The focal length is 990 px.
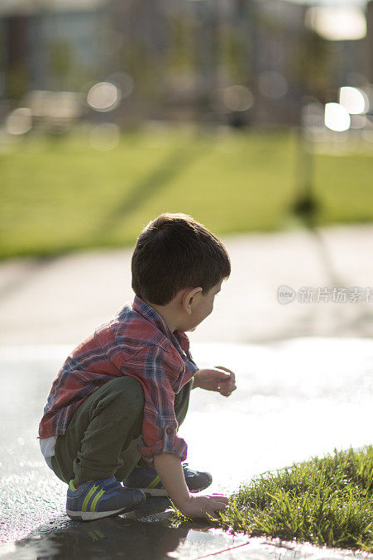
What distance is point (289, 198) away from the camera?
1551 cm

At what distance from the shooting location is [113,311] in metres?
7.13

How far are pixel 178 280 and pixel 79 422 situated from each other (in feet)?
1.68

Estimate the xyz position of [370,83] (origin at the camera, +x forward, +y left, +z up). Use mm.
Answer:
(74512, -13789, 14714)

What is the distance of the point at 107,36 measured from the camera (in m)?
55.3

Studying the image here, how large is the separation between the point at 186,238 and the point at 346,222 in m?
10.5

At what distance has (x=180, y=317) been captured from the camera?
297 cm

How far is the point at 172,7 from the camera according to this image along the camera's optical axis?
76.3m

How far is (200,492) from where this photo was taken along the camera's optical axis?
3.23m

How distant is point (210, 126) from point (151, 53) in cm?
894

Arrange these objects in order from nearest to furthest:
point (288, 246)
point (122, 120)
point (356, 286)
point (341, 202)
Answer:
1. point (356, 286)
2. point (288, 246)
3. point (341, 202)
4. point (122, 120)

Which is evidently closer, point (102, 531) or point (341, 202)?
point (102, 531)

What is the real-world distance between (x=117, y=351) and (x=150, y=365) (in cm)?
12

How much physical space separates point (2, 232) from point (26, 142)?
1314 centimetres

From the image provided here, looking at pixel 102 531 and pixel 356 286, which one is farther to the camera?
pixel 356 286

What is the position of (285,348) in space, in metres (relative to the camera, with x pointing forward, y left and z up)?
(5.70, -0.57, -0.39)

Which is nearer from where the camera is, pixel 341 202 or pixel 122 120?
pixel 341 202

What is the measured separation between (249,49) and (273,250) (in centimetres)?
4920

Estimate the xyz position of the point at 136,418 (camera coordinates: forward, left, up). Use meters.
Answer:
(2.85, 0.14, -0.40)

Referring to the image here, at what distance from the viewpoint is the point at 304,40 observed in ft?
77.9

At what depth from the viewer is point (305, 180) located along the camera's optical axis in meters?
16.6

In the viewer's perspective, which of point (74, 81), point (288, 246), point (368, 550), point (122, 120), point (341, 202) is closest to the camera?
point (368, 550)

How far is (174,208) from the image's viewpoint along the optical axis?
13.9 m
